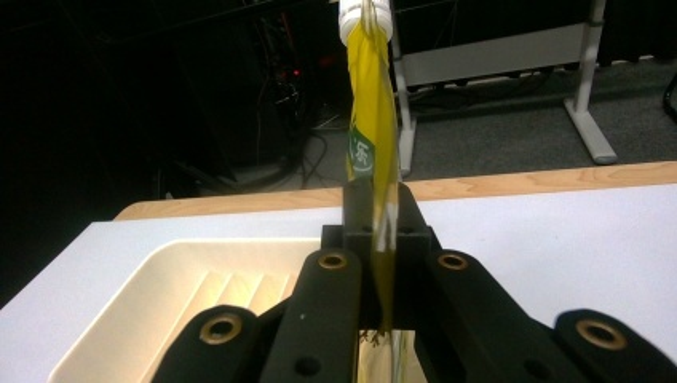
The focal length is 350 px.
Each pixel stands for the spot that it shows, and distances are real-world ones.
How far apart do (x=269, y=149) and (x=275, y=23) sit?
1.904ft

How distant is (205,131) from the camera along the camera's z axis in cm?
140.6

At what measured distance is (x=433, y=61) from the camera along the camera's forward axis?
1.462 metres

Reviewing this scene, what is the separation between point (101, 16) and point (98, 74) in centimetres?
19.0

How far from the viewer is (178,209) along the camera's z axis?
53.3 centimetres

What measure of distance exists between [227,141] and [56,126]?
2.100 ft

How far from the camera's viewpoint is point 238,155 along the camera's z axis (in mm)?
1615

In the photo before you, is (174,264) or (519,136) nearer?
(174,264)

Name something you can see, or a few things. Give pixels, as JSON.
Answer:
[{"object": "flat pouch", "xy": [368, 134]}]

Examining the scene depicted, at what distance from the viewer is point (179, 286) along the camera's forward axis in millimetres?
298

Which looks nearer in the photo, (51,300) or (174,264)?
(174,264)

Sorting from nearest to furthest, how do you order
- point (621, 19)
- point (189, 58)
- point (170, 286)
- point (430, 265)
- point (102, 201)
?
point (430, 265) → point (170, 286) → point (102, 201) → point (189, 58) → point (621, 19)

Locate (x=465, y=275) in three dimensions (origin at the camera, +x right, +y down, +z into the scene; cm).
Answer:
(2.5, 1.7, 6.8)

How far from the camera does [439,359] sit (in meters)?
0.069

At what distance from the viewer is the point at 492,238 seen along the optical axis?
336mm

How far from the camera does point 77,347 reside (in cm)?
22.9

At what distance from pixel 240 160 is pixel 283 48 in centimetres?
56.8

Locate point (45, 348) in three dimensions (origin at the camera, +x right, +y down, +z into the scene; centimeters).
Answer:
(-30.4, 16.4, 35.9)
